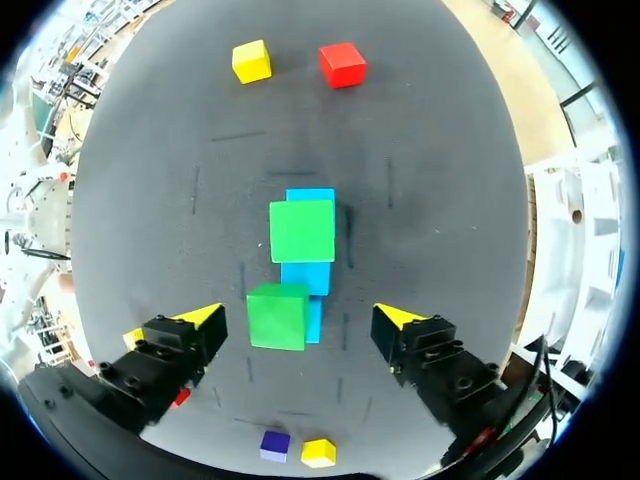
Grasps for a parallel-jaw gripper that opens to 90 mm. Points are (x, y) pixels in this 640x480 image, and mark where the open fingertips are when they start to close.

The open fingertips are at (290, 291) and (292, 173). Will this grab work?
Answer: Yes

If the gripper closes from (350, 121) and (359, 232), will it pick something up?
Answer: No

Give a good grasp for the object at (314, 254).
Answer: [[266, 232], [351, 231]]

